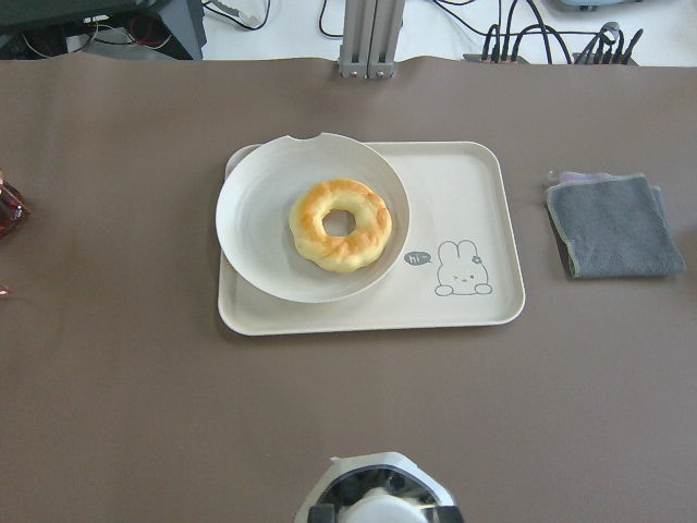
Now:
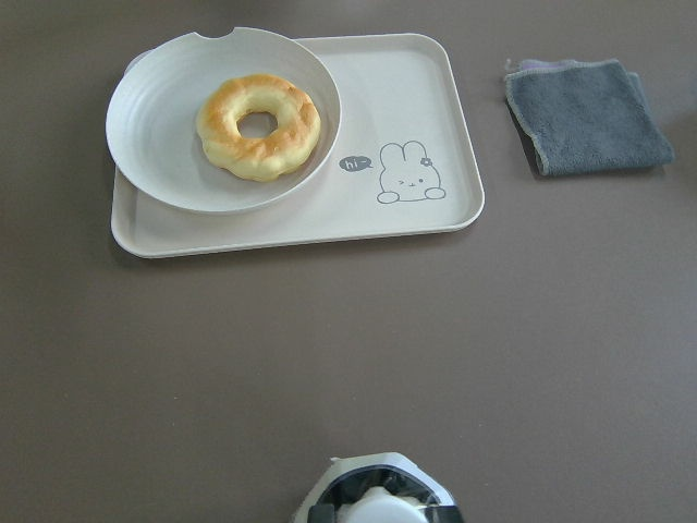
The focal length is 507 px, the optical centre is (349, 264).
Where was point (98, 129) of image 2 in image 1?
[204, 214]
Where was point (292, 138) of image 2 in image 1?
[369, 240]
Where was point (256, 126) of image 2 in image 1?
[336, 222]
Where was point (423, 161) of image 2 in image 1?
[474, 259]
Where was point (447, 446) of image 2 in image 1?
[486, 509]
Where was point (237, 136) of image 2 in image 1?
[324, 235]
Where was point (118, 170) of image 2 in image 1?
[223, 256]
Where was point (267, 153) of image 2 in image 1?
[349, 252]
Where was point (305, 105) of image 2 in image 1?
[380, 209]
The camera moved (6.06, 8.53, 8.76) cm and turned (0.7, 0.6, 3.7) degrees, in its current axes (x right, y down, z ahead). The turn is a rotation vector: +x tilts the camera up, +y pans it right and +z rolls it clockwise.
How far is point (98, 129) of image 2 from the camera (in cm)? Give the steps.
Match in image 1: (204, 214)
Lens distortion: small
Corrected for the turn = (204, 214) rotated by (-0.7, -0.6, -3.7) degrees = (196, 230)
Shift in y = 230 - 129 = 101 px
Pixels from centre = 230 - 264 = -34 px
Depth = (focal length * move down - pixels from centre * move ahead) / shift = (507 * 8.53 - (-34) * 8.76) / 101 = (4324.71 - (-297.84)) / 101 = 4622.55 / 101 = 45.8 cm
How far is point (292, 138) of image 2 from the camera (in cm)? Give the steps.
Match in image 1: (369, 240)
Lens distortion: small
Corrected for the turn = (369, 240) rotated by (-0.7, -0.6, -3.7) degrees = (362, 245)
Shift in y = 245 - 138 = 107 px
Pixels from centre = 245 - 264 = -19 px
Depth = (focal length * move down - pixels from centre * move ahead) / shift = (507 * 8.53 - (-19) * 8.76) / 107 = (4324.71 - (-166.44)) / 107 = 4491.15 / 107 = 42.0 cm
